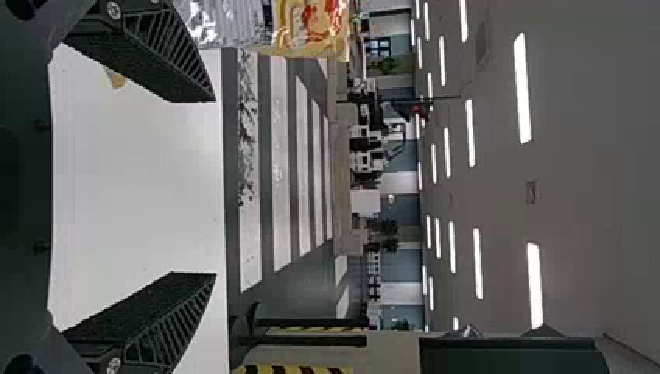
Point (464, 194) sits 276.7in from the camera.
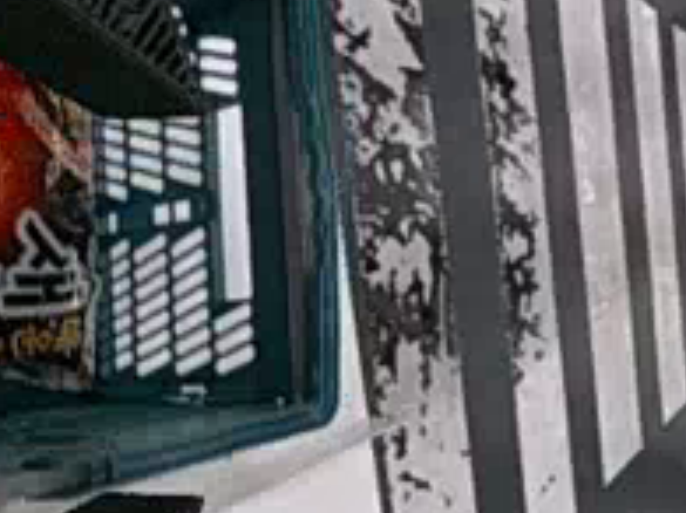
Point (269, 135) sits 13.2in from the camera.
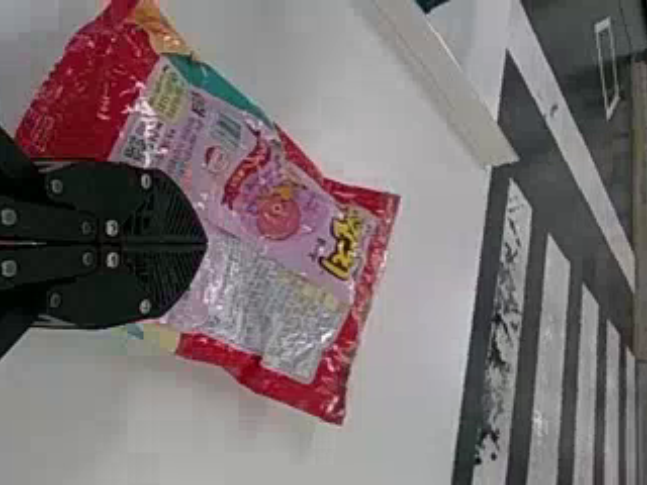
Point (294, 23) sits 13.9in from the camera.
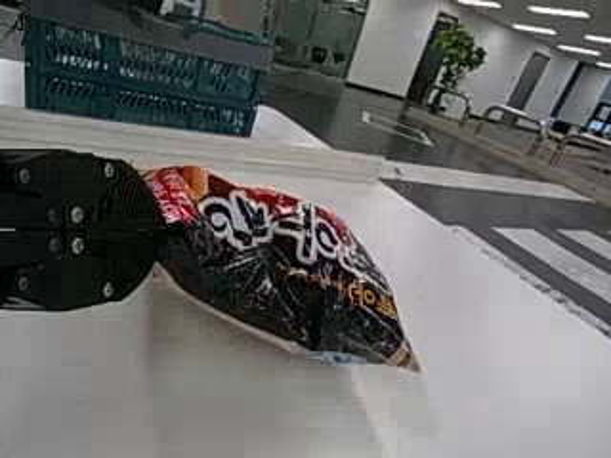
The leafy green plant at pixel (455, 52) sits 311.1in from the camera.
